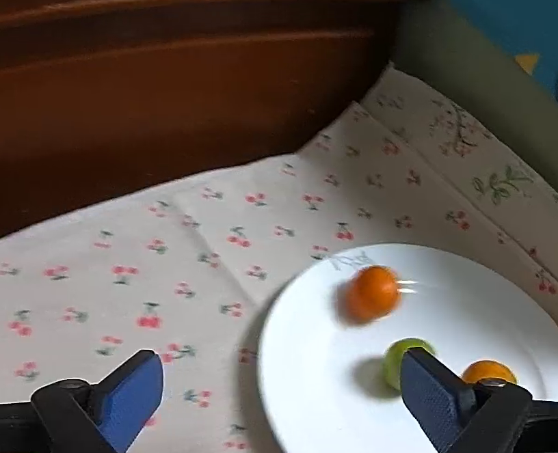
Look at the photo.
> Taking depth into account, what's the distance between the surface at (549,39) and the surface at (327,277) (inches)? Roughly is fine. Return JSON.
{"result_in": 8}
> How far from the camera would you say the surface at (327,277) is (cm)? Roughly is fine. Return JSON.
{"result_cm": 32}
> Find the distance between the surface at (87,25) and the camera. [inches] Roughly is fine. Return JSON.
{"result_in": 11}
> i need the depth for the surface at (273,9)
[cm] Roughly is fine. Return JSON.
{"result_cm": 34}
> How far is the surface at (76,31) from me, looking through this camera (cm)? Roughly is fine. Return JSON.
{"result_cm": 29}
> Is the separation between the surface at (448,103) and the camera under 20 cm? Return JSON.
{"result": false}
